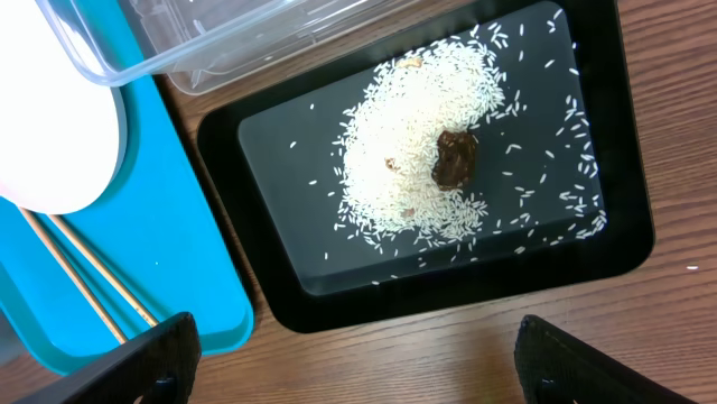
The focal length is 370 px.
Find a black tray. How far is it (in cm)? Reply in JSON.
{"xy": [325, 296], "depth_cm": 32.4}
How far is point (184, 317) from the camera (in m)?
0.090
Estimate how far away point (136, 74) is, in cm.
19.0
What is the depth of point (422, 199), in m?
0.276
